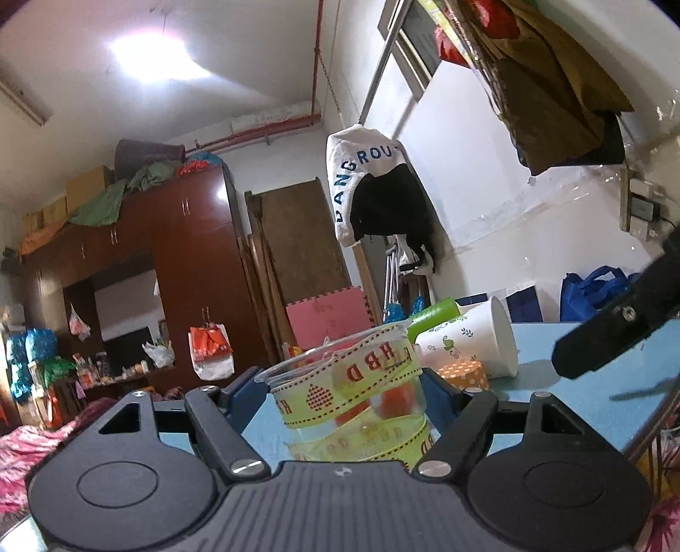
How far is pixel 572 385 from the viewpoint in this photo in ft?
0.585

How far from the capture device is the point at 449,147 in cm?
114.0

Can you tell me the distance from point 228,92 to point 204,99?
24.3cm

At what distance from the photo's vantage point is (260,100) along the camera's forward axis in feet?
9.006

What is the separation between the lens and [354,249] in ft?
10.562

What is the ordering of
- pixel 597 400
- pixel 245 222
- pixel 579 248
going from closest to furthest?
pixel 597 400 < pixel 579 248 < pixel 245 222

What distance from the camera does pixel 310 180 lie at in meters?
3.213

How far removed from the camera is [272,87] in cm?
256.4

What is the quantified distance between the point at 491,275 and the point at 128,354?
3071mm

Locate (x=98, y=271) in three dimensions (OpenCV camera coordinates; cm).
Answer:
(-228.3, -29.7, 236.2)

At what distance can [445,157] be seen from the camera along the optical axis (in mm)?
1199

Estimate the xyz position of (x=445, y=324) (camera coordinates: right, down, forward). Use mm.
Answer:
(95, 20, 273)

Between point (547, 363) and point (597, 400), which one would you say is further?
point (547, 363)

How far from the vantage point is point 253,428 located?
0.296m

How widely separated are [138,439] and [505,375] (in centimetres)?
25.6

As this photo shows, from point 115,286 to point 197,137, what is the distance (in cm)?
186.0

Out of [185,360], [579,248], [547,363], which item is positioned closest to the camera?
[547,363]

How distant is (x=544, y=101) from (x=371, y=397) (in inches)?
24.96

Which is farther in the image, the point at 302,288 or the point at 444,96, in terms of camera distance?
the point at 302,288

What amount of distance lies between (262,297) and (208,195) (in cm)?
104.0

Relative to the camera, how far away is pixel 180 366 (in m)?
2.400

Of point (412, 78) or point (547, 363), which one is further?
point (412, 78)

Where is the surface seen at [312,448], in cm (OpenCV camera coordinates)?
(-1.1, 6.0, 12.0)
